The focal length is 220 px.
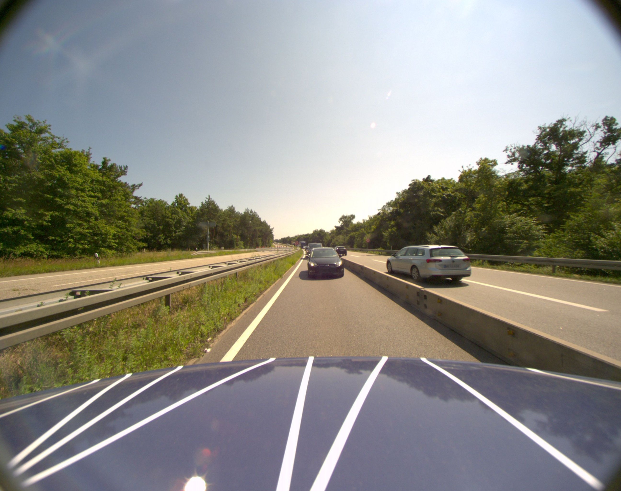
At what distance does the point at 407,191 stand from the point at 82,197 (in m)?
37.9

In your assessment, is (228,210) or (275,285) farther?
(228,210)

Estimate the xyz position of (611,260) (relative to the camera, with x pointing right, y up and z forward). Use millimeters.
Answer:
(13666, -560, 9930)

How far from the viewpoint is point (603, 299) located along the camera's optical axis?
5.93 metres

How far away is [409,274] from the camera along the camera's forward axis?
9.17 m

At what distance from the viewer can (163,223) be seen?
189 feet

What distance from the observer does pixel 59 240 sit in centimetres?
1662

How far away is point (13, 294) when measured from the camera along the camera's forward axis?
6482 millimetres

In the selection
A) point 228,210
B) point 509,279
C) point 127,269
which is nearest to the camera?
point 509,279

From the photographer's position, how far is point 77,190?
68.5ft

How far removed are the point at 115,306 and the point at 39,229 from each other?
894 inches

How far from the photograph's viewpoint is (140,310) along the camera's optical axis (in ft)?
11.0

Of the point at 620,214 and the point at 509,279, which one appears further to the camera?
the point at 620,214

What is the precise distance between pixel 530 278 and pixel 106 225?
109ft

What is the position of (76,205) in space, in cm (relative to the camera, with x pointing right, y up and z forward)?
(-1908, 347, 1768)

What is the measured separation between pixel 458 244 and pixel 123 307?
24.0m

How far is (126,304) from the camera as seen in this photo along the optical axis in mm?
3086

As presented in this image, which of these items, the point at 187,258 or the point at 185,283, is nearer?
the point at 185,283

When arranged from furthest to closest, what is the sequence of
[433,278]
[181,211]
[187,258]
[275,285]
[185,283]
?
[181,211] → [187,258] → [275,285] → [433,278] → [185,283]

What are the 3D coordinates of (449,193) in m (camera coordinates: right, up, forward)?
(19.63, 7.75, 31.05)

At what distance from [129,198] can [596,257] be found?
37.2 meters

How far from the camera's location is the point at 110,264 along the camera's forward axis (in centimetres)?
1597

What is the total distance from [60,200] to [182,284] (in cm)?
2159
